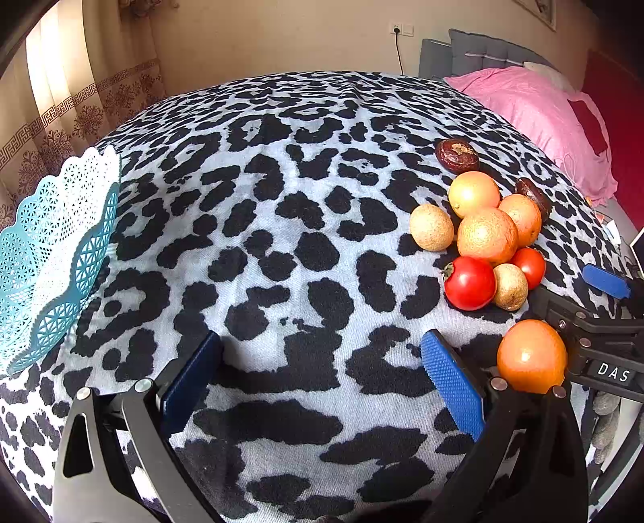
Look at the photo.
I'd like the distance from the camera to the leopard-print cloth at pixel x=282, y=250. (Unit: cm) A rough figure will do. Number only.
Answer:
14
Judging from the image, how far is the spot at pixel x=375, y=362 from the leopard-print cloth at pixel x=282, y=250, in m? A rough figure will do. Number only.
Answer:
0.08
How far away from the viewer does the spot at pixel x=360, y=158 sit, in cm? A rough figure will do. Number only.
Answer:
20
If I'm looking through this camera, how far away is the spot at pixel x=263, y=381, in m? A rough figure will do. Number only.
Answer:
0.10
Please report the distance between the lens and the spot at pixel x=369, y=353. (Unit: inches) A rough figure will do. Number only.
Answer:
4
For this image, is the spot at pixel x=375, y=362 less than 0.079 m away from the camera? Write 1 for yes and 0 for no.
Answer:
0
